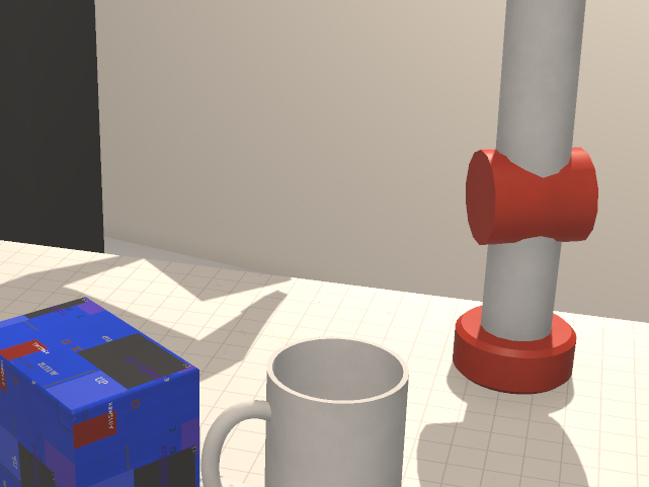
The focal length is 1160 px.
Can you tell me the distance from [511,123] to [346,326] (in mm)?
230

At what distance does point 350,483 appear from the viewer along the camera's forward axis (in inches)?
23.73

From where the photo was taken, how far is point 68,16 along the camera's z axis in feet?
7.611

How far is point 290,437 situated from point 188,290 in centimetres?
39.3

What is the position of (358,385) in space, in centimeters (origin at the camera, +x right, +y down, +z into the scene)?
(2.0, 8.1, 66.0)

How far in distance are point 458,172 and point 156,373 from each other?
2380 mm

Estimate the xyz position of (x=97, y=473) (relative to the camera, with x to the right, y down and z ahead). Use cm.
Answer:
(-9.4, 9.5, 47.6)

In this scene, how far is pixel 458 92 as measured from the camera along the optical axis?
108.66 inches

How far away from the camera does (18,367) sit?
491mm

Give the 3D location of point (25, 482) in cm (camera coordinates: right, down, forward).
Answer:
(-13.3, 10.6, 51.0)

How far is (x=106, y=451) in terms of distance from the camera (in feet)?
1.561

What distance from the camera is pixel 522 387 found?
0.824 metres

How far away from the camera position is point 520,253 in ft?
2.647

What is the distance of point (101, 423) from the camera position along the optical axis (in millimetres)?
469

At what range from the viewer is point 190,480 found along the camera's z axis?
514 millimetres

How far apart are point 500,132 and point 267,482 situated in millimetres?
305

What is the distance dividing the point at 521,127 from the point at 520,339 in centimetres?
15.5

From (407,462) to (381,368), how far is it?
0.394ft
